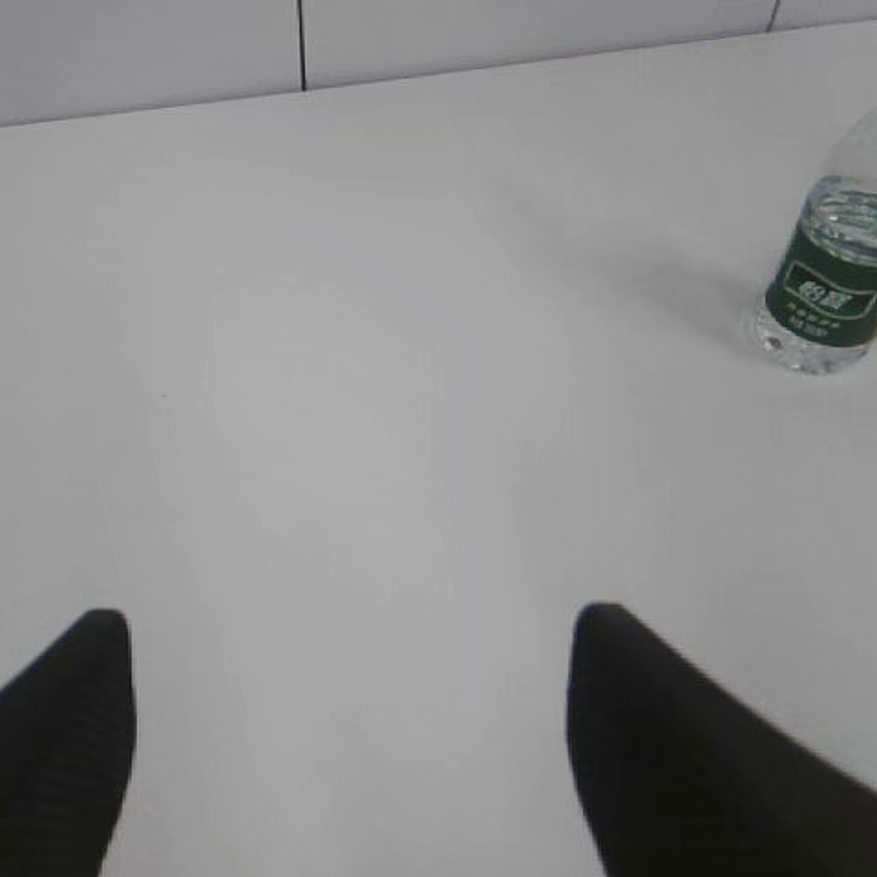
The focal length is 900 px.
How far must you still advance to be level with the bottle near (845, 273) (inches)?
=> Something like 12.9 inches.
Before grasping the bottle near (845, 273), should you move the gripper right?
=> yes
